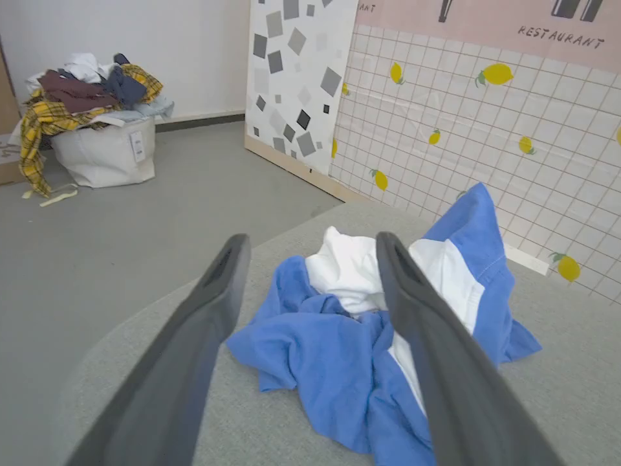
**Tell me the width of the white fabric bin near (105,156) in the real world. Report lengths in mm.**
218 millimetres

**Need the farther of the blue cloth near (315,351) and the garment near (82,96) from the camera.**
the garment

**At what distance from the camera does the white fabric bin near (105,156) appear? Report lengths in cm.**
111.3 centimetres

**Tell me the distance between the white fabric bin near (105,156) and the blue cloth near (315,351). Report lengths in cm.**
116.0 centimetres

